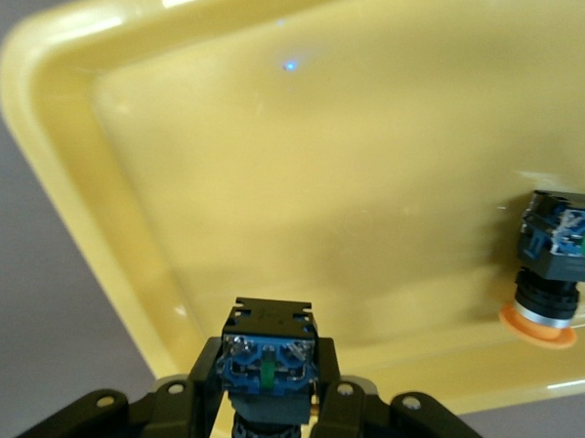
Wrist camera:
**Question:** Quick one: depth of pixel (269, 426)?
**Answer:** Approximately 14 cm

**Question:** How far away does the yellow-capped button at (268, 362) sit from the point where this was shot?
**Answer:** Approximately 13 cm

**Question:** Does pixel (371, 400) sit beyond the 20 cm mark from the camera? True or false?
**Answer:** False

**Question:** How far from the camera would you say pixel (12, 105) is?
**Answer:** Approximately 16 cm

